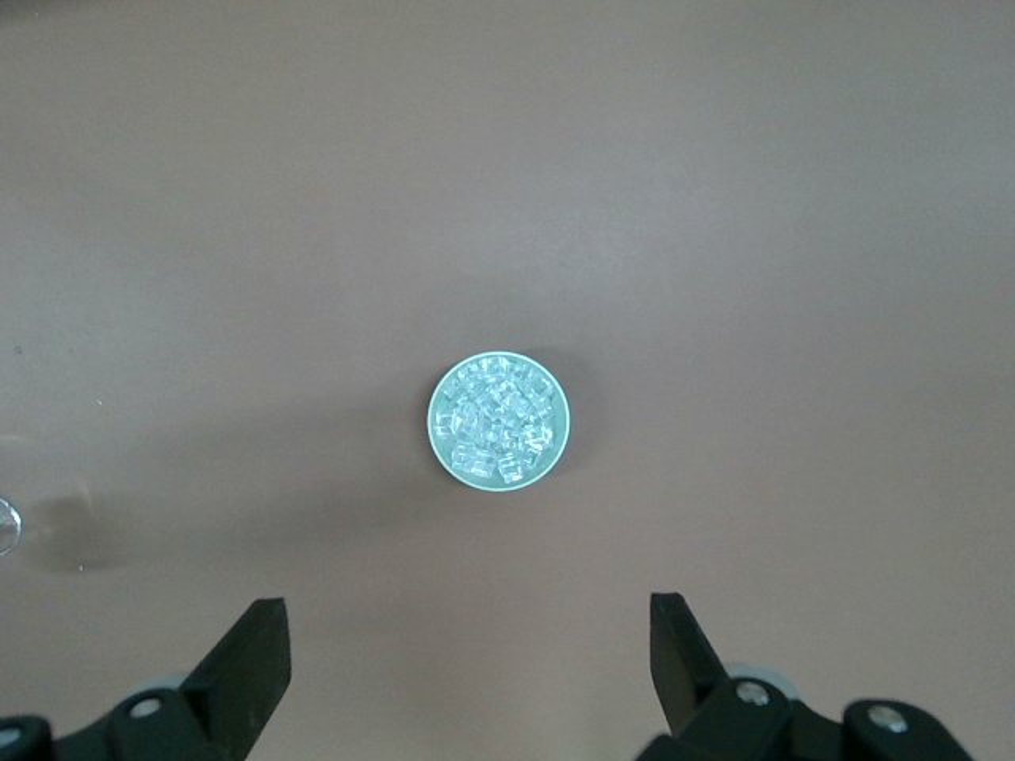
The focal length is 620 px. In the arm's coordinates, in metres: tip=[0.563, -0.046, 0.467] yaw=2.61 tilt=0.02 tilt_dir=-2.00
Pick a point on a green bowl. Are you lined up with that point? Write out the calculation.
Green bowl: pixel (438, 403)
Where the gripper would land: (496, 398)
Gap right in the picture ≈ -0.055 m
Gap up in the picture ≈ -0.002 m
Picture right, in the arm's axes = (cos(yaw), sin(yaw)) = (cos(2.61), sin(2.61)) = (-0.862, 0.507)
Picture up, in the arm's axes = (-sin(yaw), cos(yaw)) = (-0.507, -0.862)
Move = gap right × picture right + gap up × picture up = -0.055 × (-0.862, 0.507) + (-0.002) × (-0.507, -0.862) = (0.048, -0.026) m
Goal = tip + move = (0.563, -0.046) + (0.048, -0.026) = (0.611, -0.072) m
Length of the move = √(0.048² + (-0.026)²) = 0.055 m
Lined up (within 0.02 m)? 0.055 ≥ 0.02, so no
